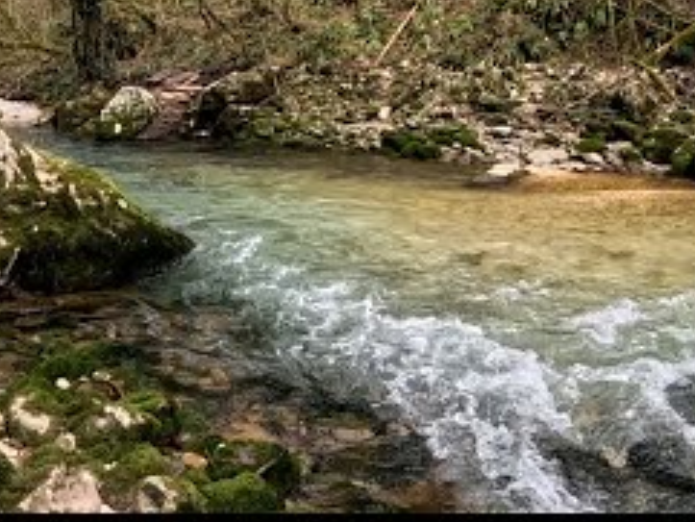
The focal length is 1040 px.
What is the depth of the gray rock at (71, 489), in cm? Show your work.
Opposite edges: (16, 507), (112, 508)
Real size ≈ 32.2 cm
Size in the image = √((112 − 16)² + (508 − 507)²) = 96 px
Distance from the camera = focal length × real size / size in the image = 1040 × 32.2 / 96 = 348.8 cm
